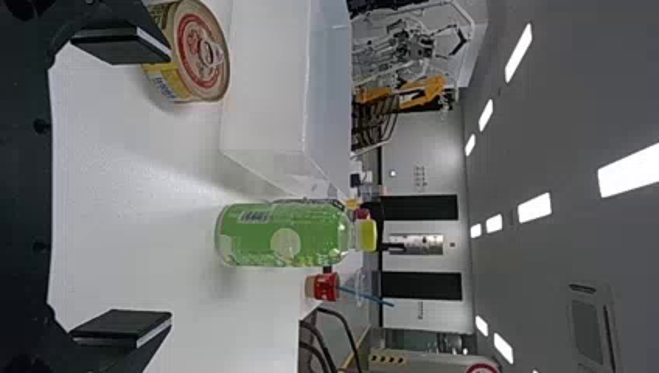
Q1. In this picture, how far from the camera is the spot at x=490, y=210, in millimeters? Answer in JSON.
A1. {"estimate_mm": 7336}

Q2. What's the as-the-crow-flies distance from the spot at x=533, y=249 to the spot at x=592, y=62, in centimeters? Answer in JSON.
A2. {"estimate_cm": 262.7}

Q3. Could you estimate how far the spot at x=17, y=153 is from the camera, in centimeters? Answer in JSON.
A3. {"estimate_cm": 8.6}

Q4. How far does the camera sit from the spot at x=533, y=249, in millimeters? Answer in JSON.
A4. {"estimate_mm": 4815}

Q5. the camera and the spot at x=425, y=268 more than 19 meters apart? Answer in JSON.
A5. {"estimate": false}

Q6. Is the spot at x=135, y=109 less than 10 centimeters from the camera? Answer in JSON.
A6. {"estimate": false}

